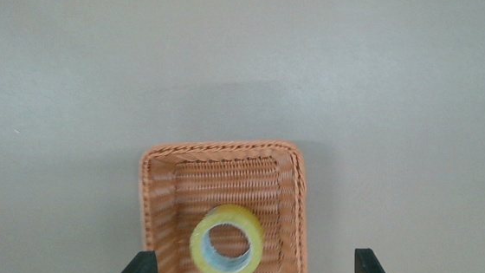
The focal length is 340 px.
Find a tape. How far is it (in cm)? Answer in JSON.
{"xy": [229, 214], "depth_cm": 50.9}
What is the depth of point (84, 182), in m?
0.55
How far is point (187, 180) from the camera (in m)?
0.55
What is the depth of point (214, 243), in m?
0.56
